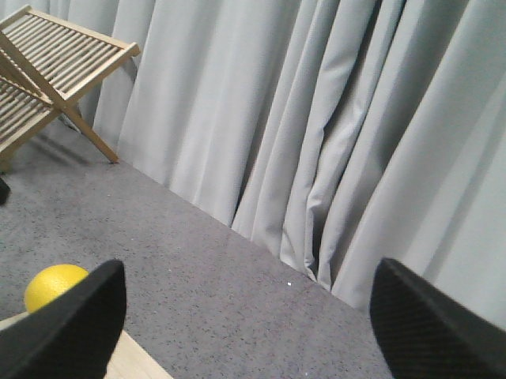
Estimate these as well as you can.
For the fingertips to be even with the lemon, the arm must advance 23.2cm.
With the gripper as reference, the lemon sits to the left.
